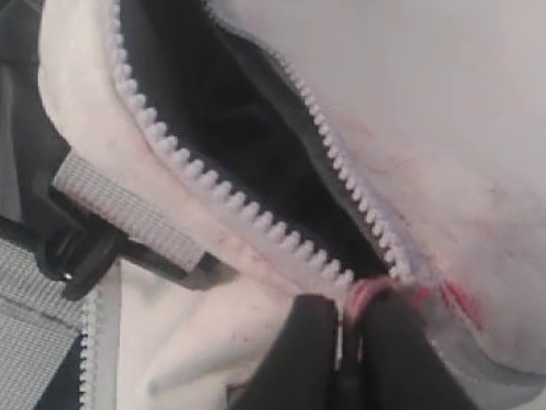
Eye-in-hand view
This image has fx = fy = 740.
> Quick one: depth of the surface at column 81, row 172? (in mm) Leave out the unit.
208
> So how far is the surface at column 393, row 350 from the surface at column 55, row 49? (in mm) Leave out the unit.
141
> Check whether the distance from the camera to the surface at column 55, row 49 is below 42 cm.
Yep
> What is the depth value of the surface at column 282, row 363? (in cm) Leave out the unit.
9.4
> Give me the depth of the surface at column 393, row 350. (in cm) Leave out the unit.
9.7
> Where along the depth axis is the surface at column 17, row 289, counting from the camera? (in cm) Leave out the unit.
33.1
